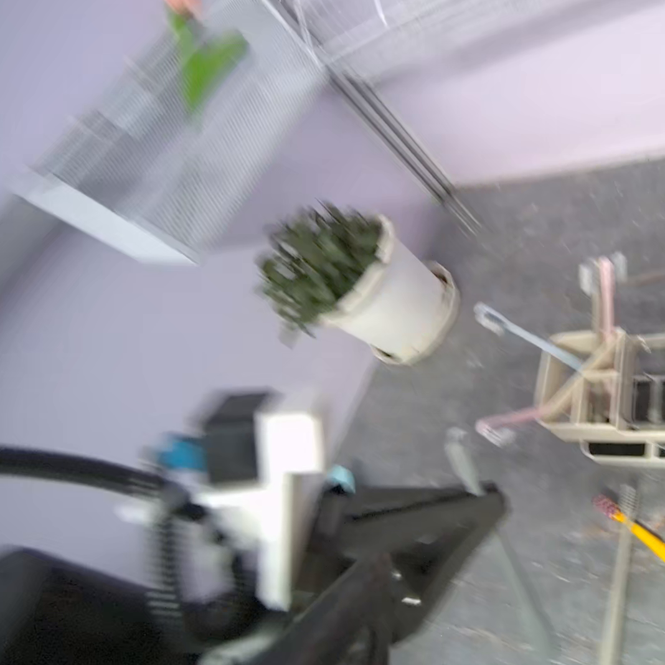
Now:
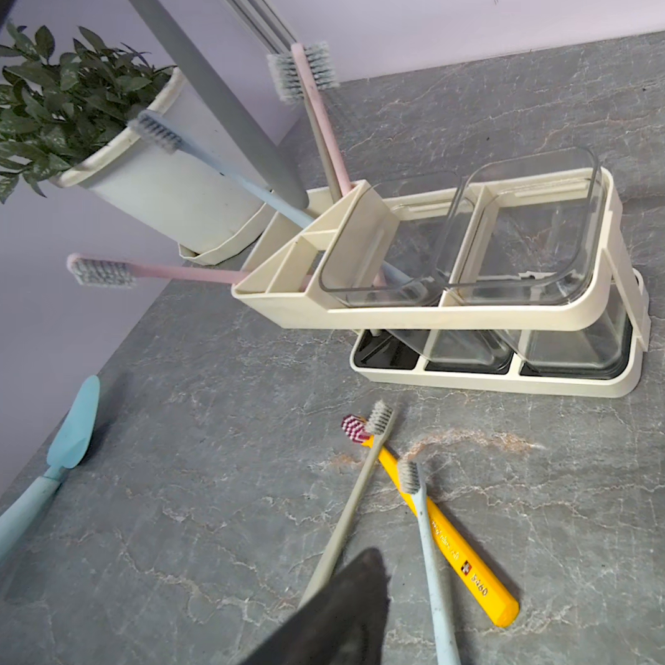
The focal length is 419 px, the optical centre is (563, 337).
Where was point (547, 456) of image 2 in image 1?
out of view
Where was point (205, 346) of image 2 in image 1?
[425, 436]
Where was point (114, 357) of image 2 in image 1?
[338, 446]
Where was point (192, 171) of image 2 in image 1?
[404, 298]
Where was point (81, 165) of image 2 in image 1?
[341, 311]
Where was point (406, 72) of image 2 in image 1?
[534, 178]
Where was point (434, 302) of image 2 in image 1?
out of view
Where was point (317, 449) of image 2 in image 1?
[567, 522]
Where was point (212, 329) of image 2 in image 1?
[425, 420]
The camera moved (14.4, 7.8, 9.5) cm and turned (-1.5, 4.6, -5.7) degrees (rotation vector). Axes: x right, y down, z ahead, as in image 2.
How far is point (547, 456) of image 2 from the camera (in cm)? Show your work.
Match in image 1: out of view, so can't triangulate
Depth by eye ≈ 25.9 cm
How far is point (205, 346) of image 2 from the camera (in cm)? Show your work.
Match in image 1: (425, 436)
Lens distortion: small, but non-square pixels can throw off triangulation
Depth by eye ≈ 44.5 cm
